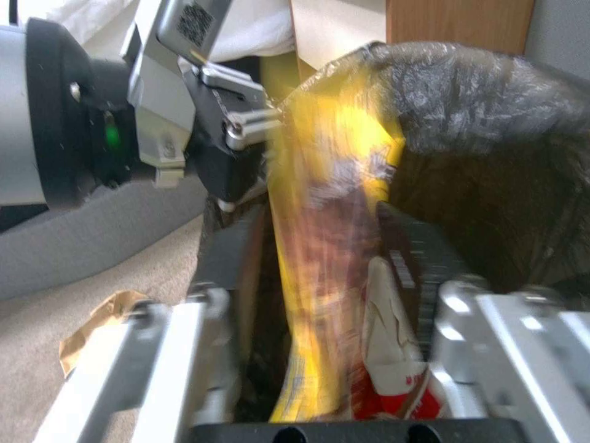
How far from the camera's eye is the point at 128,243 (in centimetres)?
81.3

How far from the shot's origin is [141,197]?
78.1 centimetres

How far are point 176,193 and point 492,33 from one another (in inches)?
30.09

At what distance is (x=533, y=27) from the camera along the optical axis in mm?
538

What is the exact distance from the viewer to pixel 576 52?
1.635ft

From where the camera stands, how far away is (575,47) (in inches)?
19.52

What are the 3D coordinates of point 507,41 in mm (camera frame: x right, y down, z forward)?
(376, -240, 526)

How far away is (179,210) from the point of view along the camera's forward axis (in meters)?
0.854

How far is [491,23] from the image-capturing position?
49.2 cm

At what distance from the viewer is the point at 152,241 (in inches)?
33.21

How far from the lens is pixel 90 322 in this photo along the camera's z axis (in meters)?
0.693

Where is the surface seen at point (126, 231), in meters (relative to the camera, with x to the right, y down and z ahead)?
(-0.455, 0.019, 0.798)

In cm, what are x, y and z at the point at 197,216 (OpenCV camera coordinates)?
(-29.0, -1.0, 87.8)
